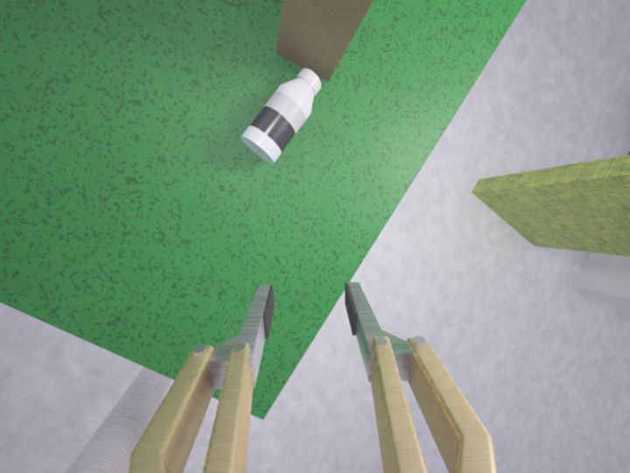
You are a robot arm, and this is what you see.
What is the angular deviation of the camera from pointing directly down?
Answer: 14 deg
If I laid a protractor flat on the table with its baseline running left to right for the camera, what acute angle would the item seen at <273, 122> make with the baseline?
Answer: 53 deg
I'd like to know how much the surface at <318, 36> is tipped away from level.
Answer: 90 deg
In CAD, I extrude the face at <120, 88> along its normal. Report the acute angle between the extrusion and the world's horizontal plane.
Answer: 90 deg
